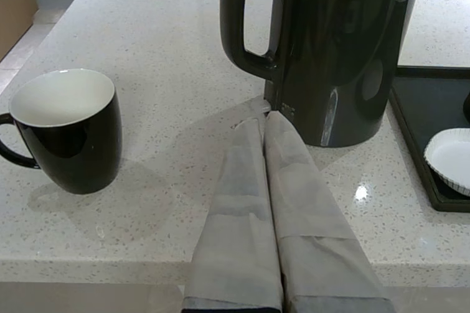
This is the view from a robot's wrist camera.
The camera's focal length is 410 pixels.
(1) Which image direction, right or left, takes a centred tool away from the cup?
Solution: right
(2) Scanning this image left to right, as in English, would you reach the handle before or after the centre?
Solution: before
(3) Say someone nudges the handle straight away from the middle of the picture. Would it slide left or right?
Solution: left
